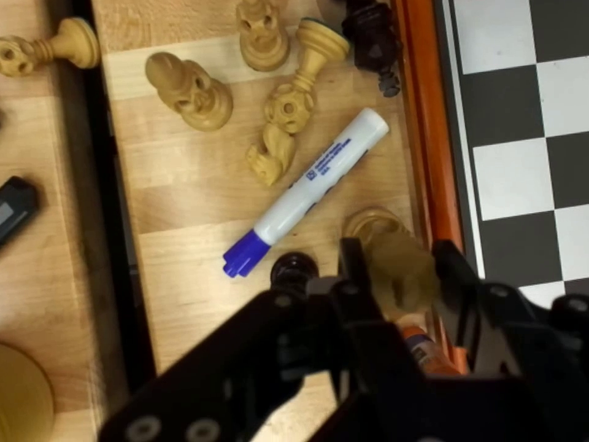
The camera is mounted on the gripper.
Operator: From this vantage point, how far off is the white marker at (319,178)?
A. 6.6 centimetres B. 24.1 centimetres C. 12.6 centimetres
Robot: B.
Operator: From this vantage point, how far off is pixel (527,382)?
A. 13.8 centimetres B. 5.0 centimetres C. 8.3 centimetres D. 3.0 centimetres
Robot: C.
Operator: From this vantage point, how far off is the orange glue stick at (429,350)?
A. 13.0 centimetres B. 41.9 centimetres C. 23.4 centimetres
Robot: C.
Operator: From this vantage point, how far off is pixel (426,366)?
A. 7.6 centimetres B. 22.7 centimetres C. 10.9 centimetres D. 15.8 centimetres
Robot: B.
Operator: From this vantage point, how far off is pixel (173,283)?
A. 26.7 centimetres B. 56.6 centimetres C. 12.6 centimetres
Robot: A.
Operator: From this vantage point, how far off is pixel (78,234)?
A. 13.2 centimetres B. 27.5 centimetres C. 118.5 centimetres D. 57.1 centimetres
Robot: B.
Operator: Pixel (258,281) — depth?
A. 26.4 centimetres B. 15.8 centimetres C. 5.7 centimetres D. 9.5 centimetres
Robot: A.
